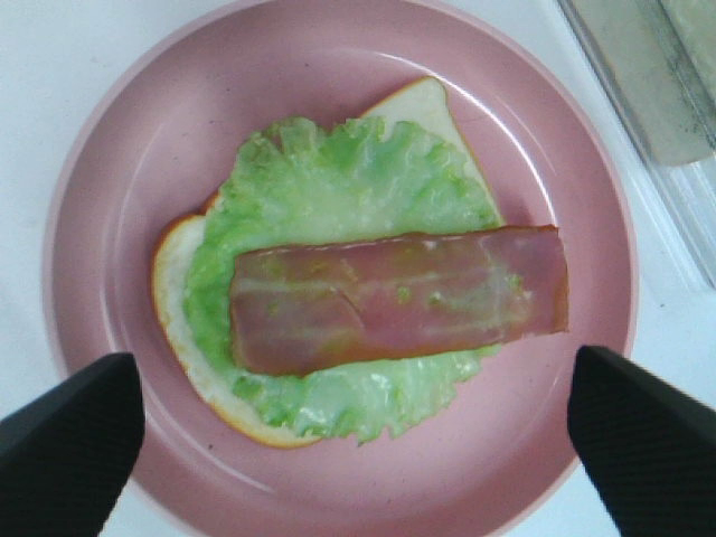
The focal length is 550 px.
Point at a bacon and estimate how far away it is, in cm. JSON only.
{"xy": [408, 295], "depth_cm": 19.3}
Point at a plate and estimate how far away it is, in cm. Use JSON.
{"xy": [254, 64], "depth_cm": 20.0}
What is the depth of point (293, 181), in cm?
18.9
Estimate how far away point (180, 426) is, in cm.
20.2
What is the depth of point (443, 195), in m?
0.20
